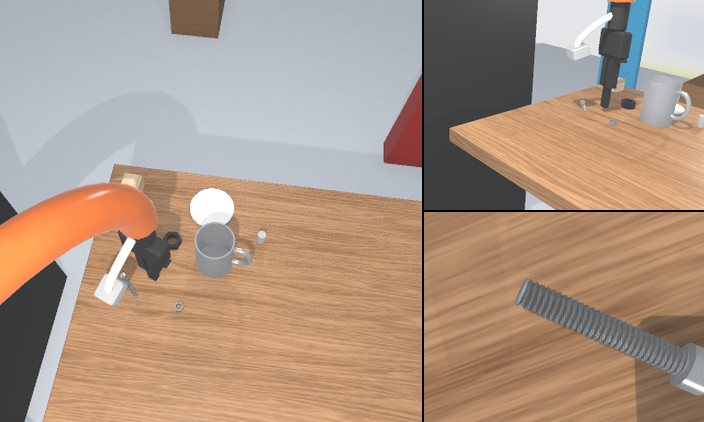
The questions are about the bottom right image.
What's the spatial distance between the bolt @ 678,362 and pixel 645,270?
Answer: roughly 2.6 cm
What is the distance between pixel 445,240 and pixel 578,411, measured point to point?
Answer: roughly 6.0 cm
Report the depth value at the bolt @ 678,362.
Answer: roughly 13.1 cm
